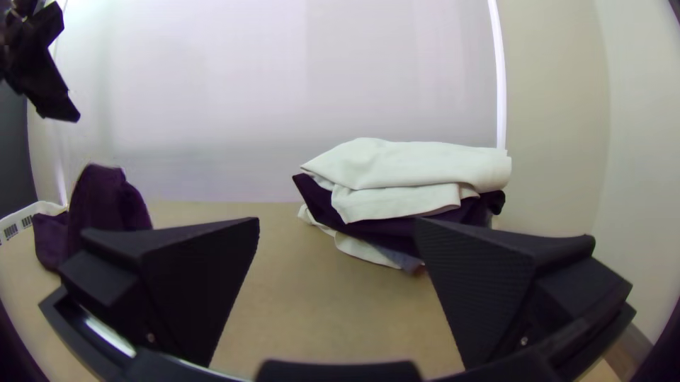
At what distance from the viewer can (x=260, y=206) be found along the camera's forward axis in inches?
21.17

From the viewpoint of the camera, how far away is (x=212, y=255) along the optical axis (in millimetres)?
64

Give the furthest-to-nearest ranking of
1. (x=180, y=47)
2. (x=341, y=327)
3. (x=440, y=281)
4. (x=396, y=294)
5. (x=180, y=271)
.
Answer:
1. (x=180, y=47)
2. (x=396, y=294)
3. (x=341, y=327)
4. (x=440, y=281)
5. (x=180, y=271)

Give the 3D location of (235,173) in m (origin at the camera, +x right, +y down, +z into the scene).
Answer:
(-0.292, 0.032, 0.634)

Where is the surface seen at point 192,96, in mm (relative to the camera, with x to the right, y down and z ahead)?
(-424, -188, 585)

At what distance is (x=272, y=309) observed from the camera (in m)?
0.229

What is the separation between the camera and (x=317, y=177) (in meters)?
0.392

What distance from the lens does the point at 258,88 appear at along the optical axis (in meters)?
0.591

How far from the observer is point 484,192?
0.235 metres

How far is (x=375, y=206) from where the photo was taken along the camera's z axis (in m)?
0.298

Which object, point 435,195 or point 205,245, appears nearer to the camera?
point 205,245

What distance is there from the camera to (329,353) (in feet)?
0.562

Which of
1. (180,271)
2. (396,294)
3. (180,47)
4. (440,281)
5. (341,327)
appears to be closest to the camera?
(180,271)

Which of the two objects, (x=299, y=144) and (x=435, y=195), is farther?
(x=299, y=144)

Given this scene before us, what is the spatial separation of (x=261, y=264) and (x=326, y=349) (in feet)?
0.568

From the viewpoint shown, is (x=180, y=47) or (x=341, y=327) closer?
(x=341, y=327)

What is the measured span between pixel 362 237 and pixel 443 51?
1.799ft

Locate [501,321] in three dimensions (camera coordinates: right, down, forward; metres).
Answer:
(0.042, 0.041, 0.042)

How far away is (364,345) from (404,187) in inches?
7.36

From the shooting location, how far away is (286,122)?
613mm

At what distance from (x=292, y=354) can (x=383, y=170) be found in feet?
0.807

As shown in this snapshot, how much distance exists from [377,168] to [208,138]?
513 mm

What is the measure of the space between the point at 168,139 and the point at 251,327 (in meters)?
0.645
